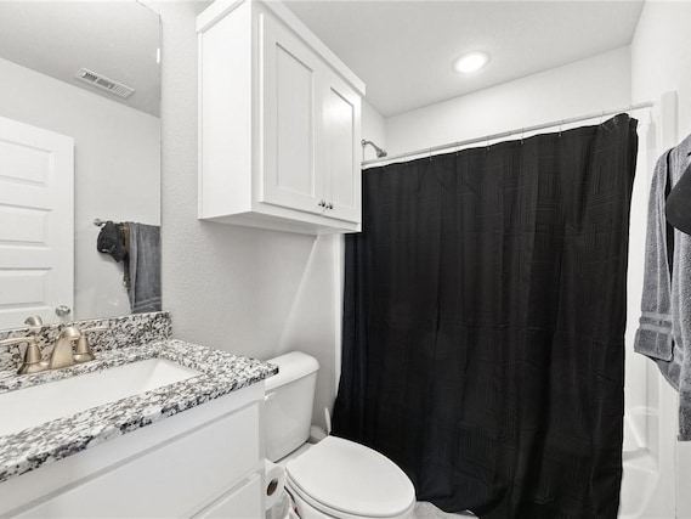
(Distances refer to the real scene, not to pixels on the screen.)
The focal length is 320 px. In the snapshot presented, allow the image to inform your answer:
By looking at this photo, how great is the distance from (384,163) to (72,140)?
1489 mm

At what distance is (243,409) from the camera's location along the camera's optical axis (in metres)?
0.75

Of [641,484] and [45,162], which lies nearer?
[45,162]

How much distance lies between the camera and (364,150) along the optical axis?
2.15 meters

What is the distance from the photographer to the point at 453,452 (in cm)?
158

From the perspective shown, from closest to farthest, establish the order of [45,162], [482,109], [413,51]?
[45,162] < [413,51] < [482,109]

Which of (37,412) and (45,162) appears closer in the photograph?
(37,412)

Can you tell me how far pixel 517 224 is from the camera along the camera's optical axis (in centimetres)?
147

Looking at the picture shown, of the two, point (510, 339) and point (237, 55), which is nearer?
point (237, 55)

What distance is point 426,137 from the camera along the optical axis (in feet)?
7.58

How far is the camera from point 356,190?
5.17ft

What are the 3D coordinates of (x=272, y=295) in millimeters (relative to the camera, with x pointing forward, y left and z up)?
(1525, 359, -178)

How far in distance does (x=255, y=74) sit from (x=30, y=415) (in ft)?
3.62

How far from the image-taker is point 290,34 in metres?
1.14

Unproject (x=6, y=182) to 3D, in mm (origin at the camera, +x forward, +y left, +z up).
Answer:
(776, 880, 198)

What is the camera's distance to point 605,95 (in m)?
1.81

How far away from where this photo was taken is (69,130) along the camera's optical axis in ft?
2.93

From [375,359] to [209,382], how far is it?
126cm

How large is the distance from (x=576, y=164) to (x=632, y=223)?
0.68 meters

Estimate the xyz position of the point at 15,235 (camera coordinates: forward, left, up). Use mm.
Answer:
(792, 874, 64)

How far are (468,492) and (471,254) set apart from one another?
113cm

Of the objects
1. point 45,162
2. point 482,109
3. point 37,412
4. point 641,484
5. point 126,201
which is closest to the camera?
point 37,412

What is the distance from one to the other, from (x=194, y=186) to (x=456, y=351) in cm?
140
